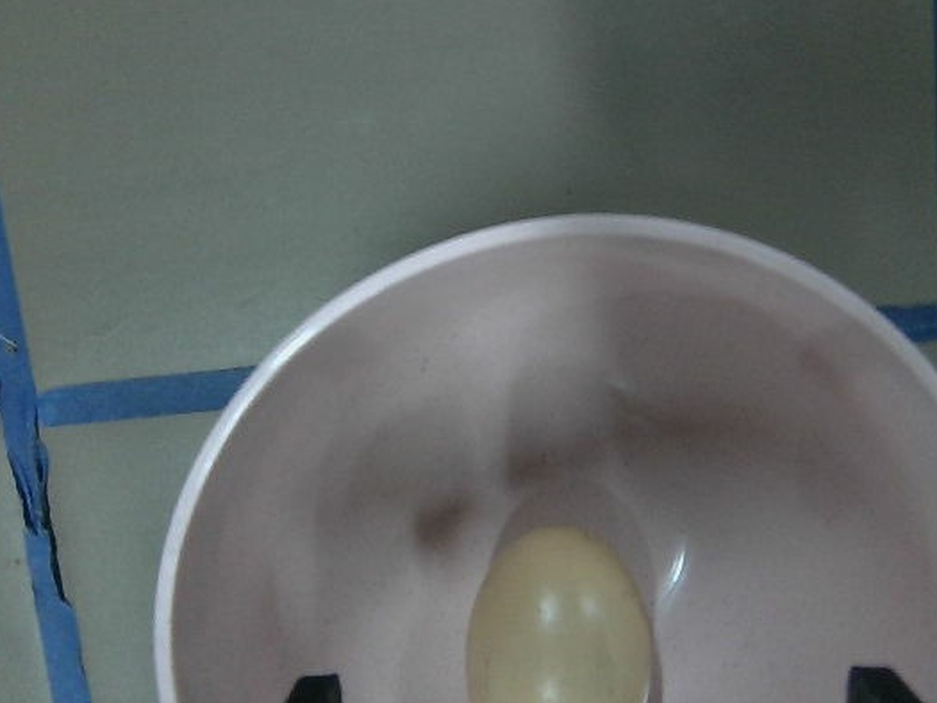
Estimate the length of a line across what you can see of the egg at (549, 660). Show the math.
True size ≈ 4.2 cm
Opposite edges: (466, 660), (652, 660)
Size in the image = 652 - 466 = 186 px
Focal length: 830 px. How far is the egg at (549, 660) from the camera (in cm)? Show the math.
Distance = focal length · true size / size in the image = 830 · 4.2 / 186 = 18.7 cm
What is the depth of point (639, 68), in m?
0.196
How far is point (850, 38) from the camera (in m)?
0.196
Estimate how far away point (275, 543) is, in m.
0.172
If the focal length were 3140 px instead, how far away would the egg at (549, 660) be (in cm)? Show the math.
Distance = focal length · true size / size in the image = 3140 · 4.2 / 186 = 70.9 cm
